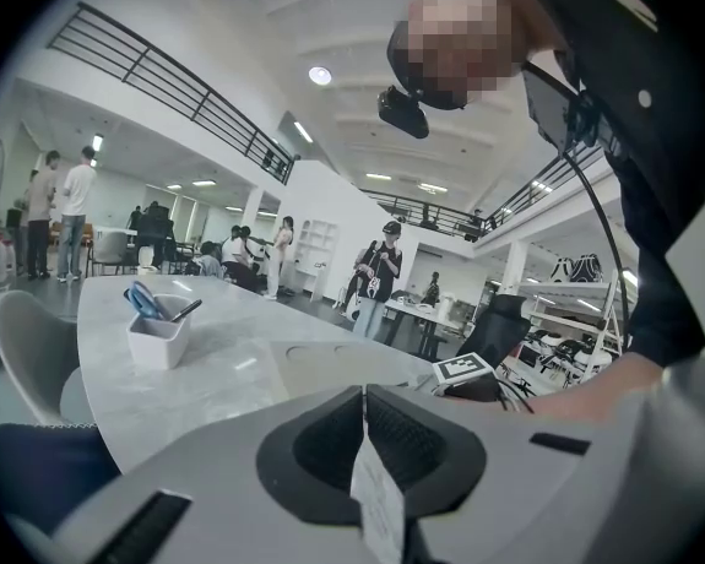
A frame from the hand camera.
[request] Report the depth value at pixel <470, 304>. Use meters.
[reply] It's 5.06 metres away.
[request] Let me know the depth of pixel <491, 256>. Use meters.
[reply] I'd say 4.15 metres.
[request] camera to pixel <440, 238> distance pls
Use meters.
[reply] Roughly 4.87 metres.
[request] How much further away from here is pixel <236, 234> than pixel <247, 332> (meters)?
[reply] I'd say 2.26 metres.
[request] Which is nearest the camera out of pixel <413, 209> and pixel <236, 271>?
[reply] Should be pixel <236, 271>.
[request] How far apart are pixel <413, 209> and pixel <470, 304> in real space, point to point (meters)?
[reply] They're about 3.50 metres apart.
